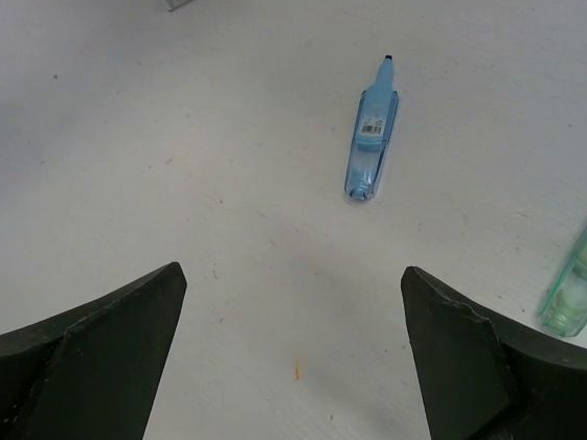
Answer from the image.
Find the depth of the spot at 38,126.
The spot at 38,126 lies at roughly 416 mm from the camera.
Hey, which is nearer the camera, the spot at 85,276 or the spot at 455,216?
Of the spot at 455,216 and the spot at 85,276, the one nearer the lens is the spot at 455,216.
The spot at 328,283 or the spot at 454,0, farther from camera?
Out of the spot at 328,283 and the spot at 454,0, the one further from the camera is the spot at 454,0.
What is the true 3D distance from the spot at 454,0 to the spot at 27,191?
Straight-line distance, the spot at 454,0 to the spot at 27,191: 404 mm.
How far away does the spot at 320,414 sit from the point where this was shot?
The spot at 320,414 has a depth from the camera of 234 mm.
